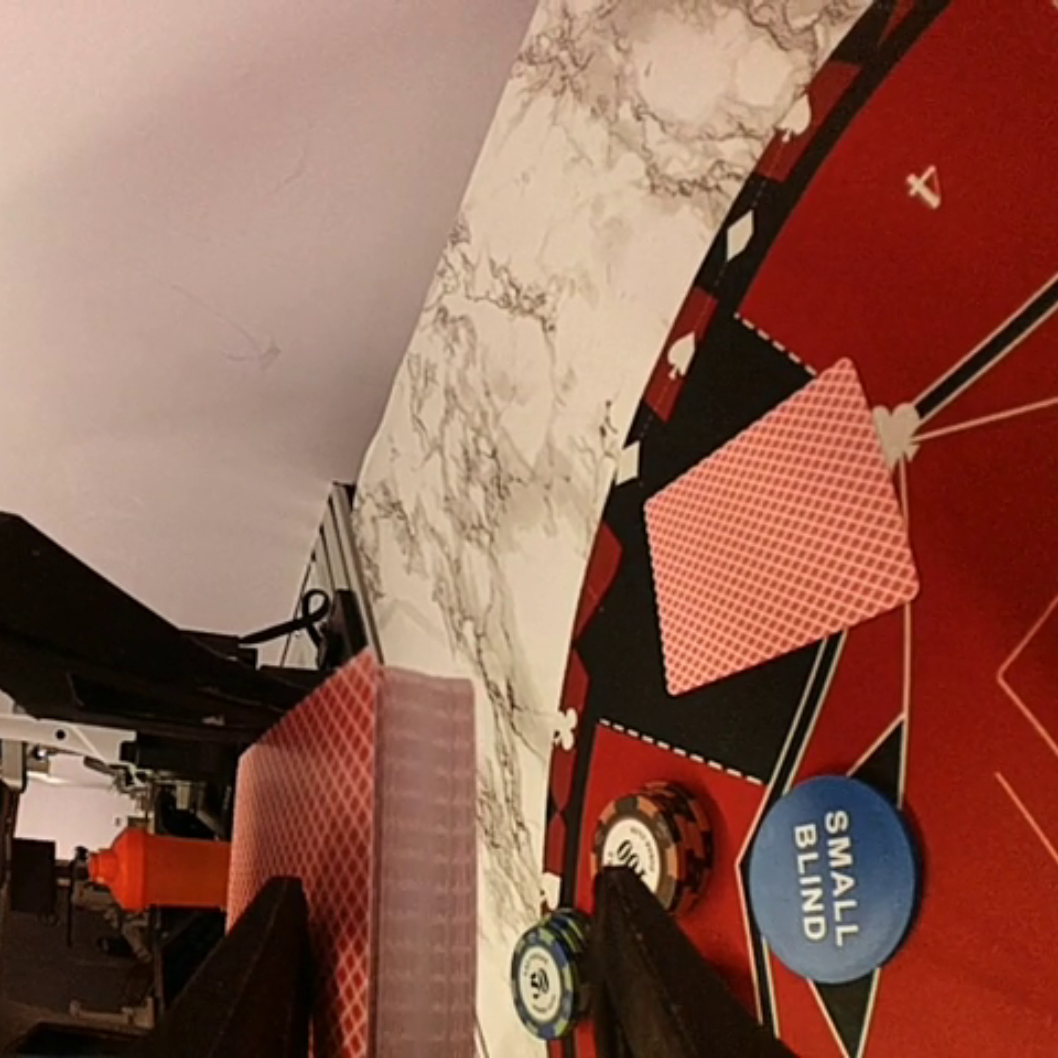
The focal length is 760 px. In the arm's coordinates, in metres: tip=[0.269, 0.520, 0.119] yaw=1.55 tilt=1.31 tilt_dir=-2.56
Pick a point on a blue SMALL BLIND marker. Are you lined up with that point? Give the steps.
Blue SMALL BLIND marker: pixel (832, 871)
Spot straight below the gripper: (453, 908)
Offset right in the picture ≈ -0.015 m (measured in the arm's xy plane; from this camera angle, the point appears right of the landing spot)
Offset up in the picture ≈ -0.002 m
Picture right, in the arm's axes = (cos(yaw), sin(yaw)) = (cos(1.55), sin(1.55)) = (0.021, 1.000)
Picture up, in the arm's axes = (-sin(yaw), cos(yaw)) = (-1.000, 0.021)
Move = offset right × picture right + offset up × picture up = -0.015 × (0.021, 1.000) + (-0.002) × (-1.000, 0.021) = (0.002, -0.015) m
New position = tip + move = (0.269, 0.520) + (0.002, -0.015) = (0.271, 0.505) m
Distance to move = √(0.002² + (-0.015)²) = 0.015 m
Lined up (within 0.02 m)? 0.015 < 0.02, so yes
